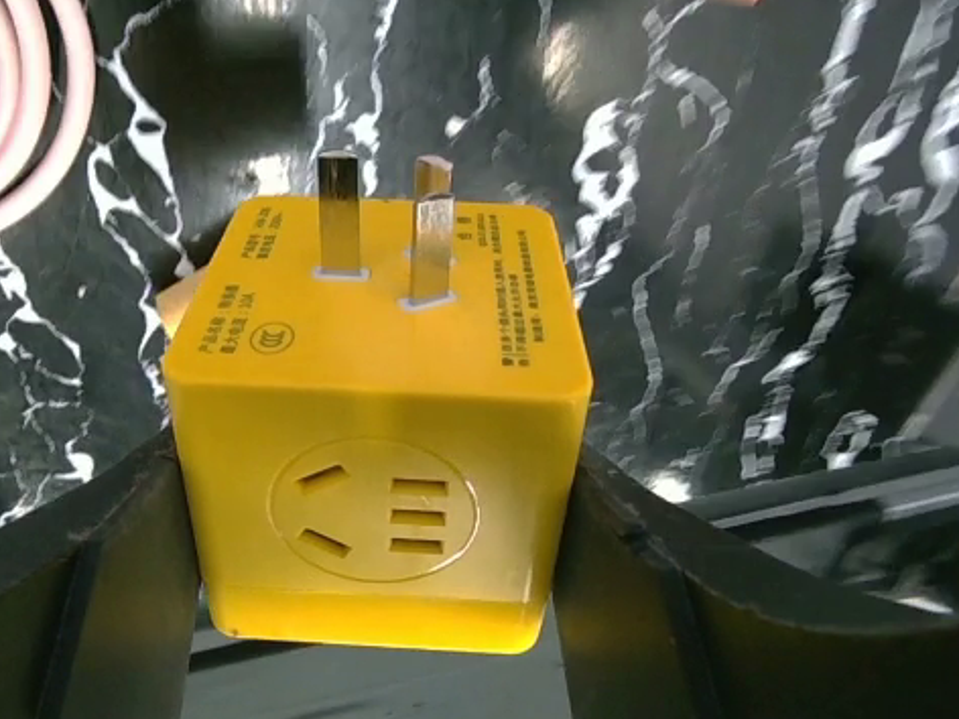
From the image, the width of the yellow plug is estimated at 2.2 inches.
